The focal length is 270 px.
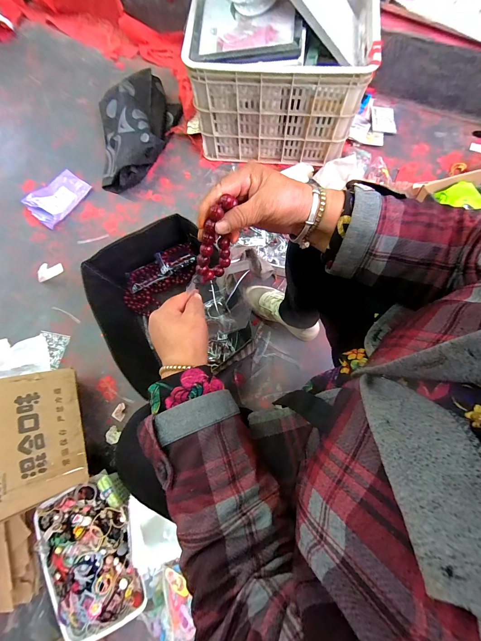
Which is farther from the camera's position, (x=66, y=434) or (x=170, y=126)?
(x=170, y=126)

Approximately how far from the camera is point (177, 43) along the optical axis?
3.797ft

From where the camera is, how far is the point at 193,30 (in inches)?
28.50

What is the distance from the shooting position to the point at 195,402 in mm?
261

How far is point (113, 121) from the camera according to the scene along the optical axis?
97.1cm

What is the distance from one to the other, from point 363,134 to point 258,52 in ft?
1.639

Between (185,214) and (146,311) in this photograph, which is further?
(185,214)

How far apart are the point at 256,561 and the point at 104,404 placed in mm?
686

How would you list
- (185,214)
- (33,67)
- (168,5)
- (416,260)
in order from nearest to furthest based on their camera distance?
(416,260) → (185,214) → (168,5) → (33,67)

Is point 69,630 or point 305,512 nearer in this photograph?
point 305,512

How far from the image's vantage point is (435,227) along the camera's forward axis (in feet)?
0.929

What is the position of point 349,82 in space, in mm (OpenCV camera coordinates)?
(279, -612, 686)

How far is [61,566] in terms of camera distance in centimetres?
57.1

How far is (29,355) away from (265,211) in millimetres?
873

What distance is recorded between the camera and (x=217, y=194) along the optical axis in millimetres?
268

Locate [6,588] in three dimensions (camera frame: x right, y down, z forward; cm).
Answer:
(-53.8, 61.5, 61.4)

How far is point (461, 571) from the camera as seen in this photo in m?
0.113

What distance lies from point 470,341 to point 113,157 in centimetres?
116.6

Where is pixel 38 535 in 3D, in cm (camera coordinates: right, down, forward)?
(-45.0, 48.0, 59.6)

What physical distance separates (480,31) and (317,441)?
4.383ft

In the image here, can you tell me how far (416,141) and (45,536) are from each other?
5.332 feet

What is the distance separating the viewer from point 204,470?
24.5 cm

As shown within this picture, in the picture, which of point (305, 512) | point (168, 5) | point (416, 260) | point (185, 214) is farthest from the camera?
point (168, 5)
